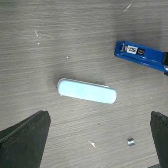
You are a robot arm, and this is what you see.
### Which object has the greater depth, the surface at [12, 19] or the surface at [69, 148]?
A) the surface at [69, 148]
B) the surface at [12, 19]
A

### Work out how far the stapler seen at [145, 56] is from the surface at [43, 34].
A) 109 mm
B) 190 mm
B

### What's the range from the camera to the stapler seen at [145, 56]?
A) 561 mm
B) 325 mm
B

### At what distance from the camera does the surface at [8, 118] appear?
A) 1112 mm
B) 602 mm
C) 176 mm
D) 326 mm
D

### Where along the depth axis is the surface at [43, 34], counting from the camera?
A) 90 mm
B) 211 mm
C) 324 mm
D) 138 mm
C

